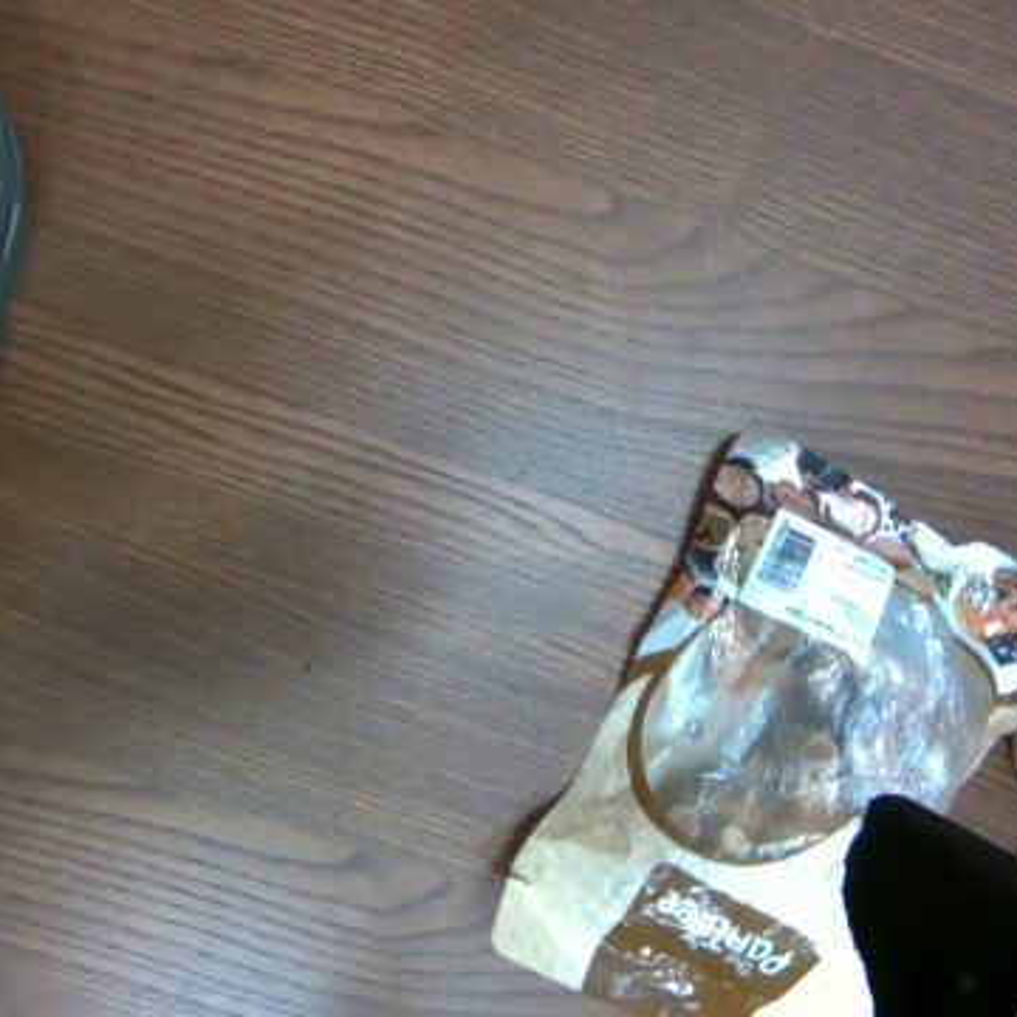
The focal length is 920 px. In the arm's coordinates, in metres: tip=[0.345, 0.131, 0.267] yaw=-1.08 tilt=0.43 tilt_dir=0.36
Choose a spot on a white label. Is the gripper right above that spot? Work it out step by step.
White label: pixel (817, 583)
Spot straight below the gripper: (364, 574)
Error right in the image: about 0.171 m
Error up in the image: about 0.000 m
Image right, in the arm's axes = (cos(yaw), sin(yaw)) = (cos(-1.08), sin(-1.08)) = (0.471, -0.882)
Image up, in the arm's axes = (-sin(yaw), cos(yaw)) = (0.882, 0.471)
Move = error right * image right + error up * image up = 0.171 * (0.471, -0.882) + 0.000 * (0.882, 0.471) = (0.081, -0.151) m
New position = tip + move = (0.345, 0.131) + (0.081, -0.151) = (0.426, -0.020) m
Length of the move = sqrt(0.081^2 + (-0.151)^2) = 0.171 m
Lined up (within 0.02 m)? 0.171 >= 0.02, so no
